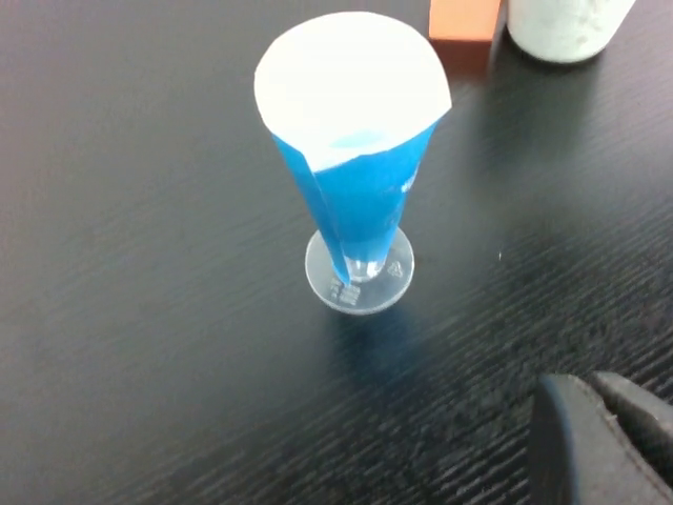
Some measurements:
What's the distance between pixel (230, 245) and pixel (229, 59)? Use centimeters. 12.7
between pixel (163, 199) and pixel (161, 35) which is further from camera pixel (161, 35)
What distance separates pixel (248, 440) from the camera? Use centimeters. 27.4
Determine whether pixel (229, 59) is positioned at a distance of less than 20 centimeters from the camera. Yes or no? No
